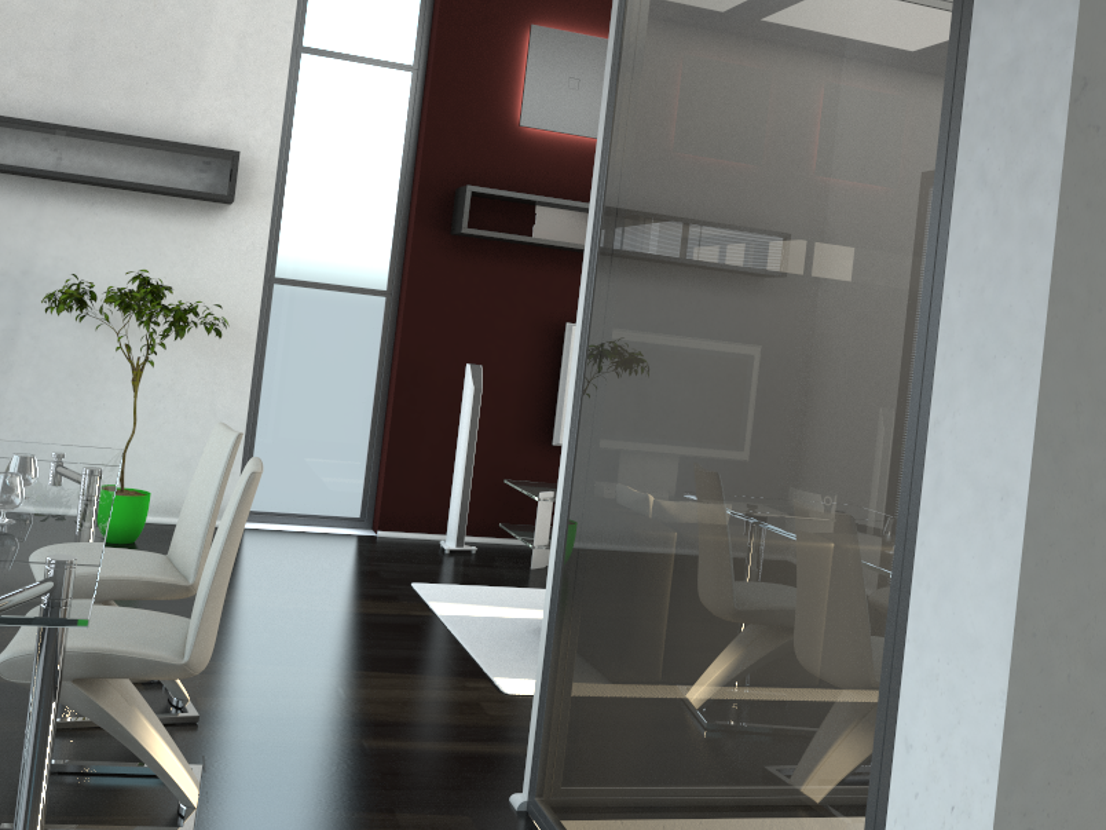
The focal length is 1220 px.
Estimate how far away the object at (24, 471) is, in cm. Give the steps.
Opposite edges: (24, 453), (24, 487)
True size ≈ 10.5 cm
Size in the image = 487 − 453 = 34 px
Depth = focal length × true size / size in the image = 1220 × 10.5 / 34 = 376.8 cm
